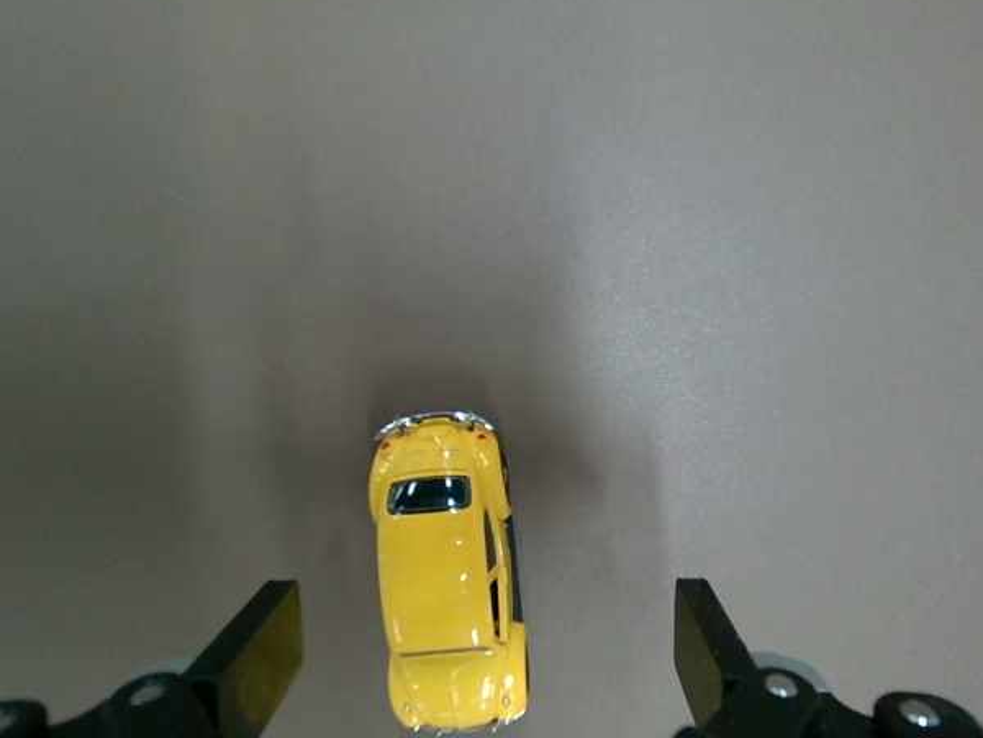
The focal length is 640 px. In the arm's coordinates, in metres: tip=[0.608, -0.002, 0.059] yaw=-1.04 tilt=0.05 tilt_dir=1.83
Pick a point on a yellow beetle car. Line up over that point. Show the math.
Yellow beetle car: pixel (438, 496)
Where the gripper would land: (492, 579)
Error right in the image: about -0.014 m
Error up in the image: about 0.023 m
Image right, in the arm's axes = (cos(yaw), sin(yaw)) = (cos(-1.04), sin(-1.04)) = (0.506, -0.862)
Image up, in the arm's axes = (-sin(yaw), cos(yaw)) = (0.862, 0.506)
Move = error right * image right + error up * image up = -0.014 * (0.506, -0.862) + 0.023 * (0.862, 0.506) = (0.013, 0.024) m
Goal = tip + move = (0.608, -0.002) + (0.013, 0.024) = (0.621, 0.022) m
Distance to move = sqrt(0.013^2 + 0.024^2) = 0.027 m
Already lined up (within 0.02 m)? 0.027 >= 0.02, so no
